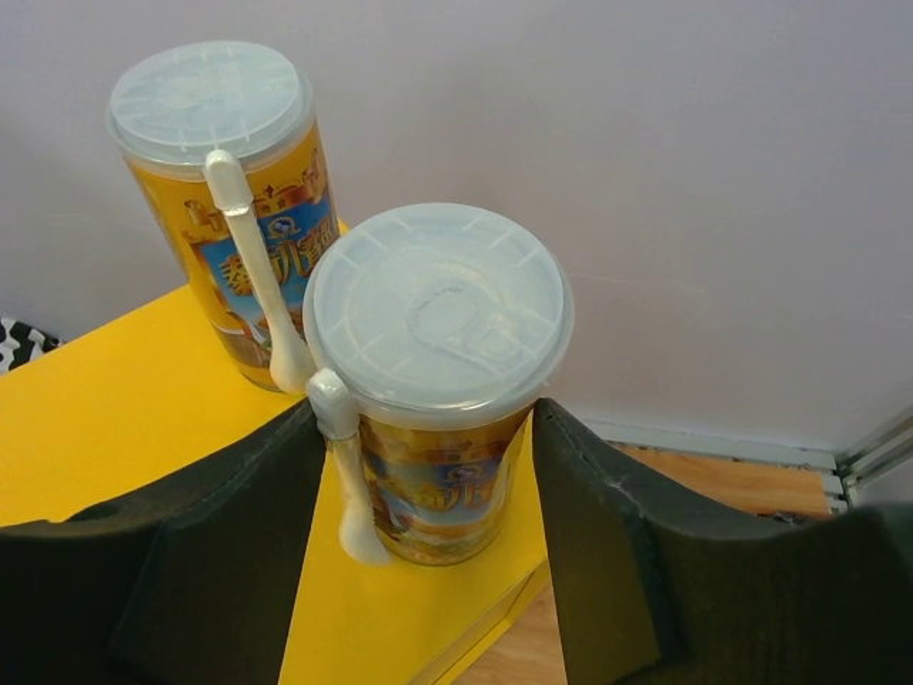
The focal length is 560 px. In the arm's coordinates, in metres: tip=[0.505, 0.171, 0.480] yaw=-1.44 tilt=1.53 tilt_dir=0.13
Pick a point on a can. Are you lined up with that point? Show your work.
Can: at (438, 307)
Going straight down, the gripper lands at: (428, 411)
Gap right in the image ≈ 0.002 m
Gap up in the image ≈ 0.008 m
Image right, in the arm's axes = (cos(yaw), sin(yaw)) = (cos(-1.44), sin(-1.44)) = (0.130, -0.991)
Image up, in the arm's axes = (-sin(yaw), cos(yaw)) = (0.991, 0.130)
Move = gap right * image right + gap up * image up = 0.002 * (0.130, -0.991) + 0.008 * (0.991, 0.130) = (0.008, -0.001) m
Goal = tip + move = (0.505, 0.171) + (0.008, -0.001) = (0.513, 0.170) m
Length of the move = sqrt(0.008^2 + (-0.001)^2) = 0.008 m
Lined up (within 0.02 m)? 0.008 < 0.02, so yes
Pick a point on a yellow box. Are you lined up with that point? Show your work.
Yellow box: at (144, 396)
Going straight down, the gripper lands at: (428, 411)
Gap right in the image ≈ -0.146 m
Gap up in the image ≈ 0.071 m
Image right, in the arm's axes = (cos(yaw), sin(yaw)) = (cos(-1.44), sin(-1.44)) = (0.130, -0.991)
Image up, in the arm's axes = (-sin(yaw), cos(yaw)) = (0.991, 0.130)
Move = gap right * image right + gap up * image up = -0.146 * (0.130, -0.991) + 0.071 * (0.991, 0.130) = (0.051, 0.154) m
Goal = tip + move = (0.505, 0.171) + (0.051, 0.154) = (0.556, 0.325) m
Length of the move = sqrt(0.051^2 + 0.154^2) = 0.162 m
Lined up (within 0.02 m)? 0.162 >= 0.02, so no
